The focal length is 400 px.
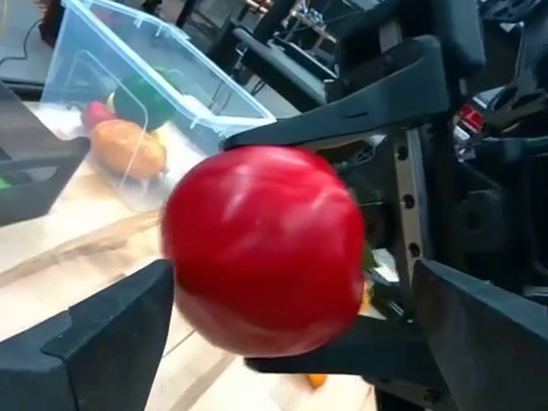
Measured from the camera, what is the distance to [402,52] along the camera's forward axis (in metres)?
0.14

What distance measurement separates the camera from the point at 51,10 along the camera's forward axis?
8.459 feet

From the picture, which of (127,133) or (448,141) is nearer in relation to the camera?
(448,141)

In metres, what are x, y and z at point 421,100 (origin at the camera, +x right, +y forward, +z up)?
(0.050, 0.138, 0.036)

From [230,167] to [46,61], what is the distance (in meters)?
2.86

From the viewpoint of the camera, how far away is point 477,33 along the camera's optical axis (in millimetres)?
146

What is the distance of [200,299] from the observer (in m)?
0.11

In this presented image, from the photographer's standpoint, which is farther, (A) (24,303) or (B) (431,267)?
(A) (24,303)

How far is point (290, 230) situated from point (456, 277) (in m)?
0.04

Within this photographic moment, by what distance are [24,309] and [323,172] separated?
27.9 centimetres

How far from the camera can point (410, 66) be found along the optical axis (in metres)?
0.14

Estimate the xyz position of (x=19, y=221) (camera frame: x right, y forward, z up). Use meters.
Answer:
(-0.226, 0.342, -0.014)

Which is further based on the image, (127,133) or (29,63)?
(29,63)

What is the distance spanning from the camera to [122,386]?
0.07 m

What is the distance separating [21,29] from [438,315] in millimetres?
3238

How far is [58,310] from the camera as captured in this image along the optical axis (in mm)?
304

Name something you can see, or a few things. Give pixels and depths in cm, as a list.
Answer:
- tomato (262, 258): 10.0 cm

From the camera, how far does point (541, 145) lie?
0.14 m
